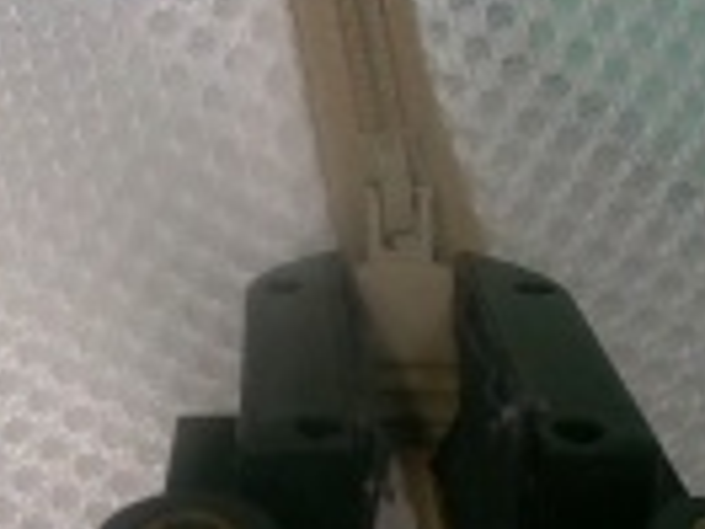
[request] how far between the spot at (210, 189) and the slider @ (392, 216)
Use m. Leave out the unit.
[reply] 0.029
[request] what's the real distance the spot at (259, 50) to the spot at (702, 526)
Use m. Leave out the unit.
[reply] 0.068
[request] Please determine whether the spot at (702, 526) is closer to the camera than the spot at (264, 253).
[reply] yes
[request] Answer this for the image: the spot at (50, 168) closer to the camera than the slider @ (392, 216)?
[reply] no
